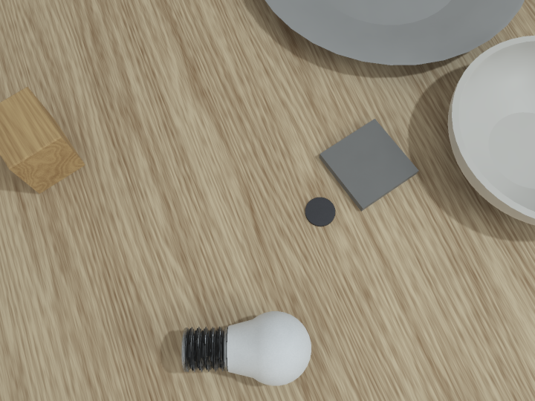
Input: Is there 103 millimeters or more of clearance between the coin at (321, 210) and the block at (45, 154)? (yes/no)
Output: Yes
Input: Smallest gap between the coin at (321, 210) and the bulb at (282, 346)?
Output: 66 millimeters
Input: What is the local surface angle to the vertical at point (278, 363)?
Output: 63 degrees
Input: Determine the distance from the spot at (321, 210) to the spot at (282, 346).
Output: 103 millimeters
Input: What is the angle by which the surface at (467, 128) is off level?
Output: 33 degrees
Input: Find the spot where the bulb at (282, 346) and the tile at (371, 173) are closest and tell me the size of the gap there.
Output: 88 millimeters
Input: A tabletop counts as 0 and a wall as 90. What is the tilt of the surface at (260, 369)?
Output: 47 degrees
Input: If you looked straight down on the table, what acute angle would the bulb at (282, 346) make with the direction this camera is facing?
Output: 89 degrees
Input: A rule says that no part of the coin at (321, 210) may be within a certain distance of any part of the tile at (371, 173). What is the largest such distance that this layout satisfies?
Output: 13 millimeters
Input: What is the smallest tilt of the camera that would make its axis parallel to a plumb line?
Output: 19 degrees
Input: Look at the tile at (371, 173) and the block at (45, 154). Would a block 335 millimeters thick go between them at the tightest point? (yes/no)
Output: No
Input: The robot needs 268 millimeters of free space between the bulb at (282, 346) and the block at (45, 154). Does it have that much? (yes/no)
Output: No
